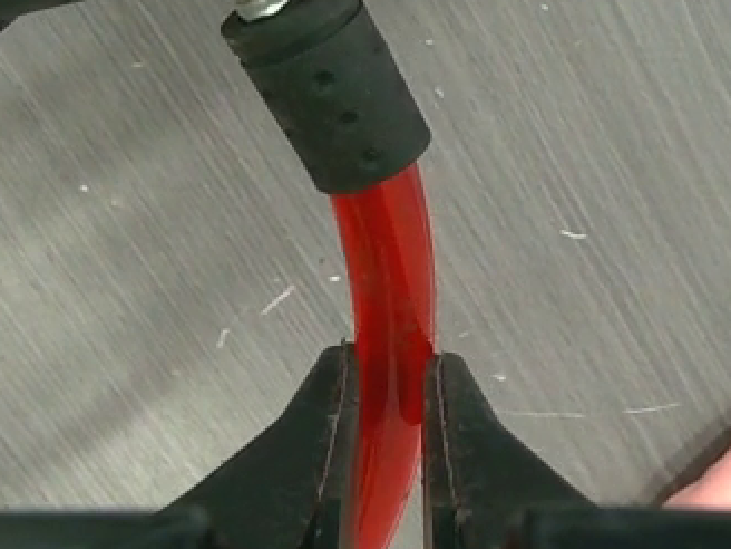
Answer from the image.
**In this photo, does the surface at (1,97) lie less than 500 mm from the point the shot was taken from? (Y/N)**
Y

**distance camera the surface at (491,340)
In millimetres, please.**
384 mm

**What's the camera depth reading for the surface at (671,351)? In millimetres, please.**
410 mm

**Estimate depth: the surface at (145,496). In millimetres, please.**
346 mm

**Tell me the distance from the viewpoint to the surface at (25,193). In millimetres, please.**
329 mm

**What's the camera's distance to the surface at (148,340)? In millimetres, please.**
343 mm

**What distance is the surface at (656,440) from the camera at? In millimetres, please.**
410 mm

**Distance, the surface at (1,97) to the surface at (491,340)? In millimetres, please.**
219 mm

